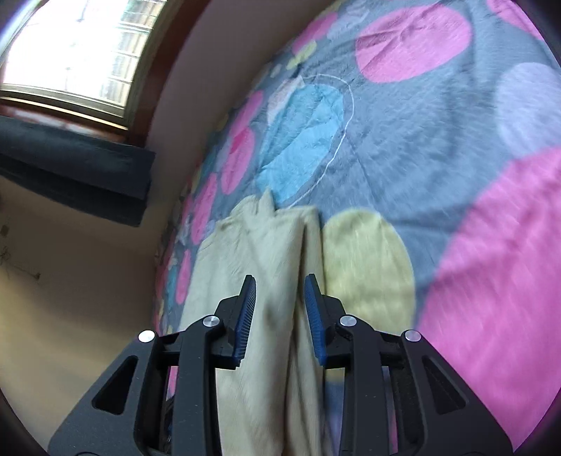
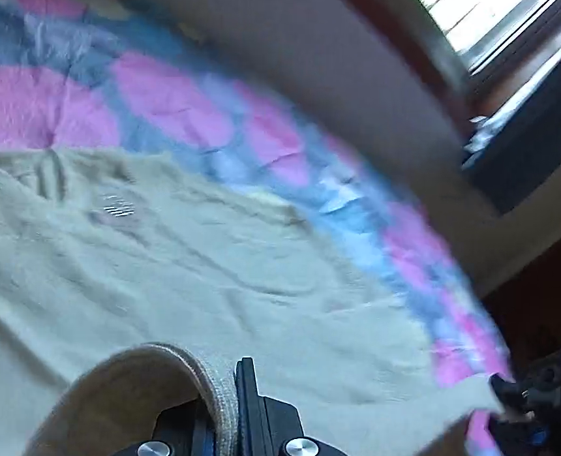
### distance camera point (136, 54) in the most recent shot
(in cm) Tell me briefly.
Around 40 centimetres.

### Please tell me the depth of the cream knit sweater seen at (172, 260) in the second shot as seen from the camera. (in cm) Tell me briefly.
24 centimetres from the camera.

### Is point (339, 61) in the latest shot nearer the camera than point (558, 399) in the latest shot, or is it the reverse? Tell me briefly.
Point (558, 399) in the latest shot is closer.

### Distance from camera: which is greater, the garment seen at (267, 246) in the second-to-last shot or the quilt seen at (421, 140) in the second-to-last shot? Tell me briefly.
The garment is further.

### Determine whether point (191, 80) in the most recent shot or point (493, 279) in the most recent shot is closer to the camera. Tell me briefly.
Point (191, 80) in the most recent shot is closest.

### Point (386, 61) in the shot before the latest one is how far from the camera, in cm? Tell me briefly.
Maybe 13 centimetres.

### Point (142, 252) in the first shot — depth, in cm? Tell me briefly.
Looks like 117 centimetres.

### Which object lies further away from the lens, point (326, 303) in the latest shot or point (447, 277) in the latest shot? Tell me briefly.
Probably point (447, 277) in the latest shot.

